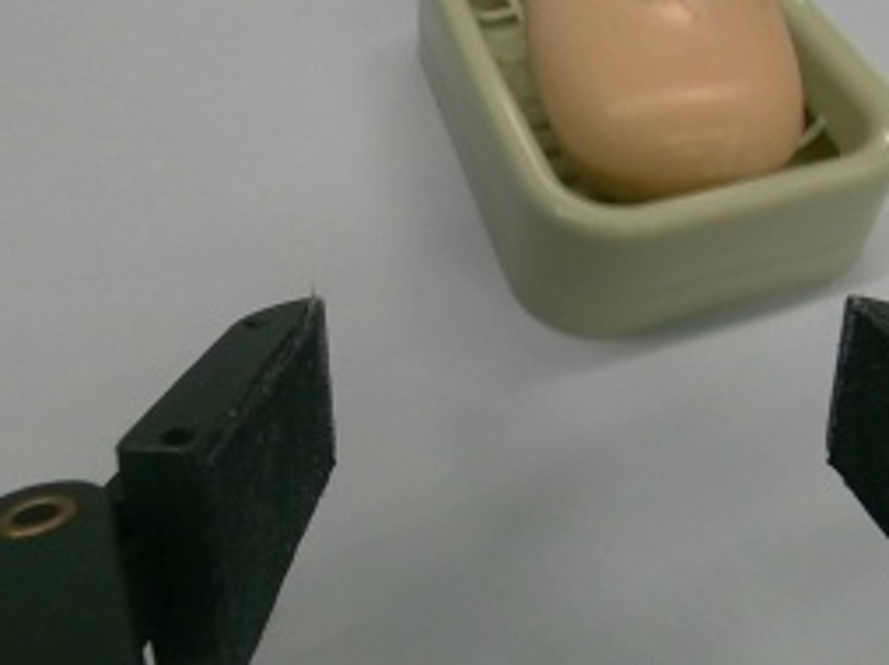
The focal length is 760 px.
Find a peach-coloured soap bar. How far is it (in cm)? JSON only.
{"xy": [656, 33], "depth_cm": 15.4}
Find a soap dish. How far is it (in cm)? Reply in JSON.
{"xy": [617, 267], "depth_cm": 14.4}
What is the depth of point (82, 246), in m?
0.176
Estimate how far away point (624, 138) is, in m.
0.149
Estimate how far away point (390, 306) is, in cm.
16.6
